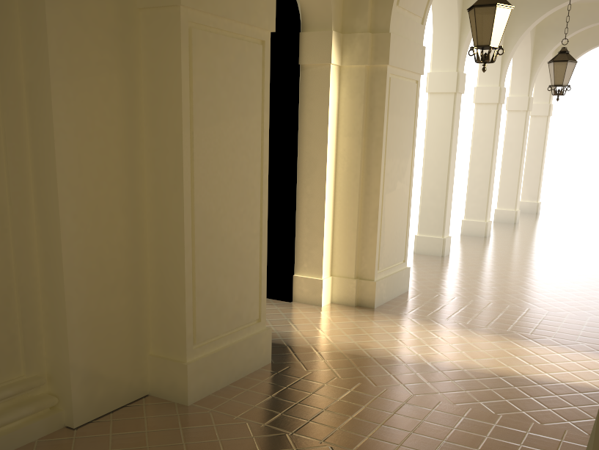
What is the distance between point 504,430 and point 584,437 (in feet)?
2.30

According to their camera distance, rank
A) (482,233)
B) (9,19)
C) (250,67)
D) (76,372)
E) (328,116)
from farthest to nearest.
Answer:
(482,233) > (328,116) > (250,67) > (76,372) > (9,19)

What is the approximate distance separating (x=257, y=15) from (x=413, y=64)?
14.3ft

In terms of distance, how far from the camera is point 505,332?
8.81m

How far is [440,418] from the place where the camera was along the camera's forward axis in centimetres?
592

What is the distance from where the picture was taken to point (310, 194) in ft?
32.5

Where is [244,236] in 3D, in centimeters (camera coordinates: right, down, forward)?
(-57, 12, 674)

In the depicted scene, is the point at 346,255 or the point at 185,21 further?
the point at 346,255

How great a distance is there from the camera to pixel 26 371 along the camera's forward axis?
5.39 m

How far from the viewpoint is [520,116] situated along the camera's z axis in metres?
21.0

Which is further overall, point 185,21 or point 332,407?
point 332,407

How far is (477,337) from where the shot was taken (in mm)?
8561

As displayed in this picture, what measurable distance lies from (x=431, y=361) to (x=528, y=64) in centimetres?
1561

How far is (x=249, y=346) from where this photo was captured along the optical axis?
6.91 m

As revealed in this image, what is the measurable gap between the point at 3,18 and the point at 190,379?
3369mm

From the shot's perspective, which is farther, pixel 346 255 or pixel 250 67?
pixel 346 255

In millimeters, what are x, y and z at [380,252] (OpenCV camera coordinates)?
(1256, 438, 10014)

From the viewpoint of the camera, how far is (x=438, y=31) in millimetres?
14243

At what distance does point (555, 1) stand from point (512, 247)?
6144 mm

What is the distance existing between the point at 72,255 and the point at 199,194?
4.25ft

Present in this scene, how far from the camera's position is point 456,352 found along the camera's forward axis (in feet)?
25.9

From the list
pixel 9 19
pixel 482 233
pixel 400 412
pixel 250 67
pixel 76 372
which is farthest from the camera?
pixel 482 233

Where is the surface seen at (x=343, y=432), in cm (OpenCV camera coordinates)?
(39, 185, 556)
